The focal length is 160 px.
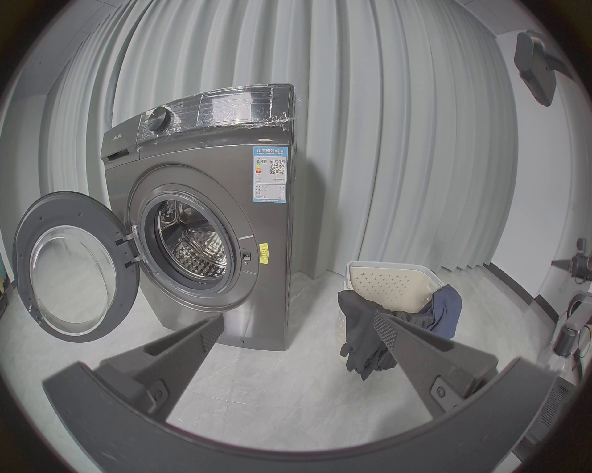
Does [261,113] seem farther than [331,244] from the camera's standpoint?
No

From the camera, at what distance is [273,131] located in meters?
0.261

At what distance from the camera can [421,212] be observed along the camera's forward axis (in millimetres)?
921

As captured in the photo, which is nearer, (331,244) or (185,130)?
(185,130)

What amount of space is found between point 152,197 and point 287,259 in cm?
38.6

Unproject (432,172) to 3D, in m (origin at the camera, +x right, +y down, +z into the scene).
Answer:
(0.893, -0.415, 0.803)

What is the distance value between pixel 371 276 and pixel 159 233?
2.647 ft

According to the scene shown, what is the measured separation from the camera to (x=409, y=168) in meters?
0.808

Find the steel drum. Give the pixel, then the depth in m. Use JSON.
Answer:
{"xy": [191, 243], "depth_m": 0.685}

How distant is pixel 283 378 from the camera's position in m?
0.471

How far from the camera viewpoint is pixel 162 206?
1.262ft

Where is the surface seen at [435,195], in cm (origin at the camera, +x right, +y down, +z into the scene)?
(92.3, -27.2, 83.5)

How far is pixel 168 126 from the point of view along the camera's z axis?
24.2cm

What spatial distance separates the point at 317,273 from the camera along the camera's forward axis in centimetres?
102.9

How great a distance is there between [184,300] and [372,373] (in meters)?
0.754

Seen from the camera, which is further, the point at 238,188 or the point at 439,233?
the point at 439,233

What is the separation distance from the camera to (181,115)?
0.238 m

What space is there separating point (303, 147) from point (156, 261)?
0.814 m
